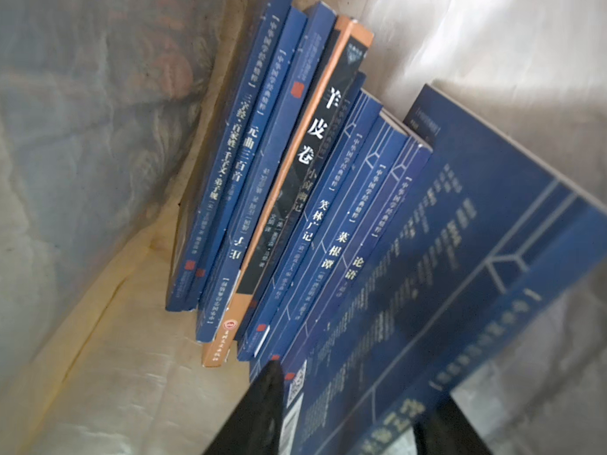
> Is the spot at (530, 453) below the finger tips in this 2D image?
Yes.
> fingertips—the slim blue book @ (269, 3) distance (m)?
Estimated at 0.140 meters.
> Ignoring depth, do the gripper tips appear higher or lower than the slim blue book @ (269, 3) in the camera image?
The gripper tips are lower in the camera image.
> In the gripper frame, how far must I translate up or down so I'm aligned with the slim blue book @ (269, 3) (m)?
The TCP, moving up or down in the tool frame to center on the slim blue book @ (269, 3), needs to go 0.106 meters up.
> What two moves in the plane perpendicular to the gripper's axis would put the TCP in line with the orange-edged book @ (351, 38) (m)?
It's 0.001 meters to the right and 0.093 meters up in the gripper's frame.
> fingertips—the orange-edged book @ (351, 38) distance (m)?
Estimated at 0.116 meters.
